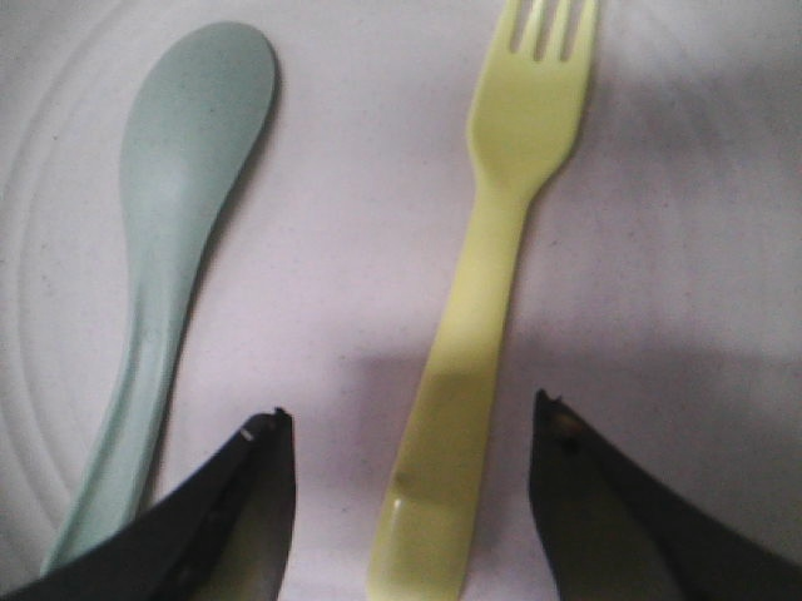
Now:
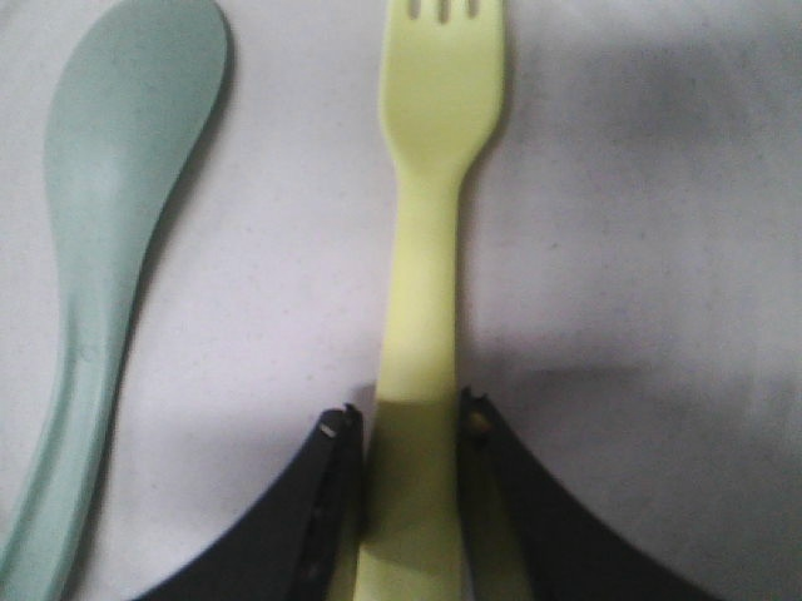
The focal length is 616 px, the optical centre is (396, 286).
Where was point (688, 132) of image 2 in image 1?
[668, 146]
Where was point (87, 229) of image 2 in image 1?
[155, 228]
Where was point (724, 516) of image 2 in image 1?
[704, 478]
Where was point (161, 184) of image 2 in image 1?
[219, 190]
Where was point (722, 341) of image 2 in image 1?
[699, 325]
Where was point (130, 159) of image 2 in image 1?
[194, 169]
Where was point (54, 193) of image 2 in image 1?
[127, 198]
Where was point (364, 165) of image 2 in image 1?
[390, 175]
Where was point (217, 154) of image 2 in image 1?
[264, 166]
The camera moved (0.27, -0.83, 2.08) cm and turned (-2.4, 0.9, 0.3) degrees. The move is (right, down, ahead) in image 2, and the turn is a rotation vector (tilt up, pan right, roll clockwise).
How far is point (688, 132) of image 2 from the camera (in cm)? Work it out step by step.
Match in image 1: (668, 146)
Lens distortion: small
Without the rotation = (668, 146) rotated by (2.4, -0.9, -0.3) degrees = (658, 118)
Parallax in x = 658 - 688 = -30 px
Pixels from centre = 658 - 396 = 262 px
Depth = (focal length × move right - pixels from centre × move ahead) / parallax = (616 × 0.27 - 262 × 2.08) / (-30) = (166.32 - 544.96) / (-30) = -378.64 / (-30) = 12.6 cm
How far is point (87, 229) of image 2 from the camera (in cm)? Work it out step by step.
Match in image 1: (155, 228)
Lens distortion: small
Without the rotation = (155, 228) rotated by (2.4, -0.9, -0.3) degrees = (142, 203)
Parallax in x = 142 - 87 = 55 px
Pixels from centre = 142 - 396 = -254 px
Depth = (focal length × move right - pixels from centre × move ahead) / parallax = (616 × 0.27 - (-254) × 2.08) / 55 = (166.32 - (-528.32)) / 55 = 694.64 / 55 = 12.6 cm
